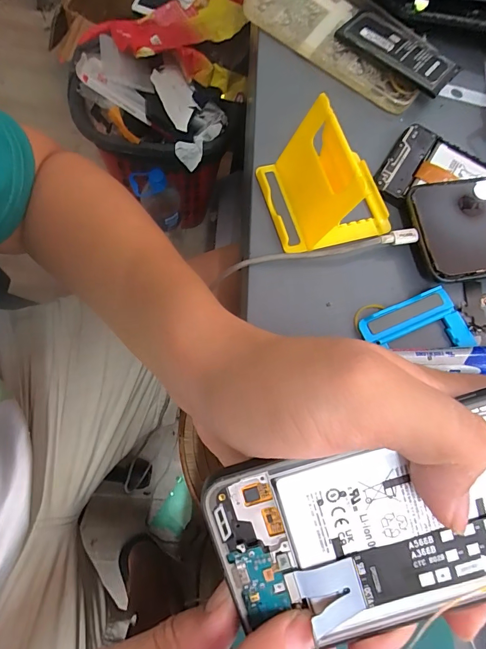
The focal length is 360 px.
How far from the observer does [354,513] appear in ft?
0.424

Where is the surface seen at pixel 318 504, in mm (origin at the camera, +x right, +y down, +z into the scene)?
(27, 64, 129)

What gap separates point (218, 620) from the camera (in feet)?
0.440

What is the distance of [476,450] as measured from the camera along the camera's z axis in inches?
4.10

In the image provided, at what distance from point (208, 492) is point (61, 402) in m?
0.330

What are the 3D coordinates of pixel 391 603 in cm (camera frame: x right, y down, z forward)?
(5.5, 10.4, 13.5)

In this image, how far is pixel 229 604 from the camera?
0.136 meters

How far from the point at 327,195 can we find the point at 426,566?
0.614 feet

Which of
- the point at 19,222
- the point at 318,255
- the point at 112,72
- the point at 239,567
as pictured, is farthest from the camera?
the point at 112,72

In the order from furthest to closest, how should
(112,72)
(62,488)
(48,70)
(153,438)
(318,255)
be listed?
(48,70)
(153,438)
(112,72)
(62,488)
(318,255)

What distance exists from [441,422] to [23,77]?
61.81 inches

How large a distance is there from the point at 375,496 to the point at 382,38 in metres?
0.343

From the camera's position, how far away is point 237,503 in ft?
0.433

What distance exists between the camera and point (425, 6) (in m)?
0.299

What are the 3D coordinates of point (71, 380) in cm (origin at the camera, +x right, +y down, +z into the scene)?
(-19.0, 6.2, 40.1)

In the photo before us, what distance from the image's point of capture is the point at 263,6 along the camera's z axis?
296 mm

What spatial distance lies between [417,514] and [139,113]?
756 millimetres

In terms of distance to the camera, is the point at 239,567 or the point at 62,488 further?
the point at 62,488

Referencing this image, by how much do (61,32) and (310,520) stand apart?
1375 mm

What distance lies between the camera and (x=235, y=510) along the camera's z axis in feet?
0.434

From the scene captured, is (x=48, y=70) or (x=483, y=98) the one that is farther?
(x=48, y=70)

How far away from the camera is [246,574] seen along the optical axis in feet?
0.435

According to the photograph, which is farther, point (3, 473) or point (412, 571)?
point (3, 473)
